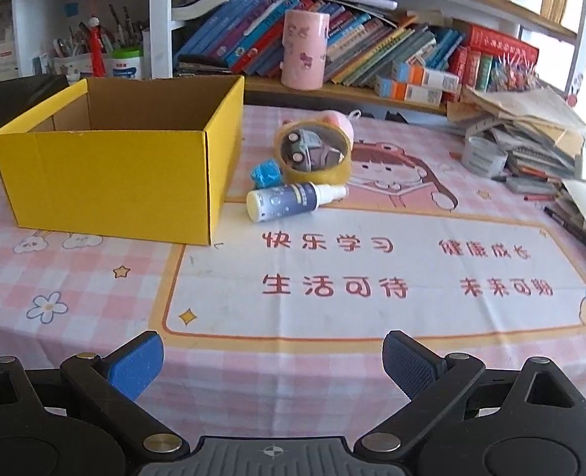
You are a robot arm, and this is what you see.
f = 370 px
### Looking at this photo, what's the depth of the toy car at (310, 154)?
42.4 cm, roughly.

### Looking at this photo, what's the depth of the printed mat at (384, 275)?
34.9 cm, roughly.

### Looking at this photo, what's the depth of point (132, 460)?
5.2 cm, roughly.

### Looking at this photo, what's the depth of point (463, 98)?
73.8 cm, roughly.

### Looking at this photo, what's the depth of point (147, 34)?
67.4 cm, roughly.

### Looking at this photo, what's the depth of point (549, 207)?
52.5 cm, roughly.

